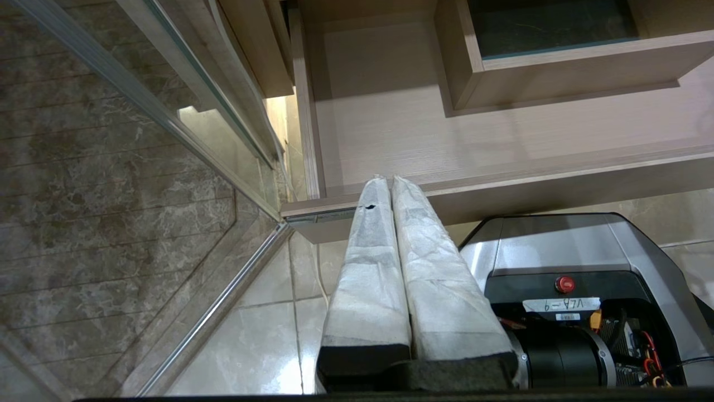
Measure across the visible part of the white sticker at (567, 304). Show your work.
True size ≈ 12.1 cm
Edges: (524, 306), (599, 303)
Size in the image = sqrt((599 - 524)^2 + (306 - 303)^2) = 75 px
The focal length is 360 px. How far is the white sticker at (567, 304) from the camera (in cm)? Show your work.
Depth = focal length * true size / size in the image = 360 * 12.1 / 75 = 58.1 cm
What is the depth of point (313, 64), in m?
0.65
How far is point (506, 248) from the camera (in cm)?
58.6
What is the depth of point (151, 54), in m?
0.33
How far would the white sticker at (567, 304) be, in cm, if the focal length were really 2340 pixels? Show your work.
Depth = focal length * true size / size in the image = 2340 * 12.1 / 75 = 377.5 cm
